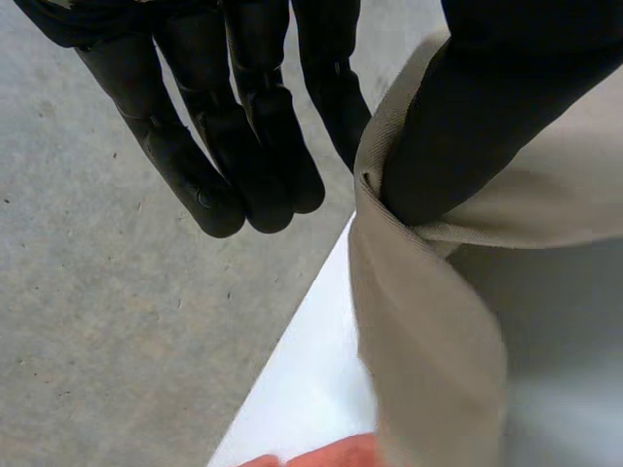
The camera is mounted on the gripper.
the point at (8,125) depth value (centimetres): 43
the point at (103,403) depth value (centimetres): 46
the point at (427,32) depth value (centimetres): 68
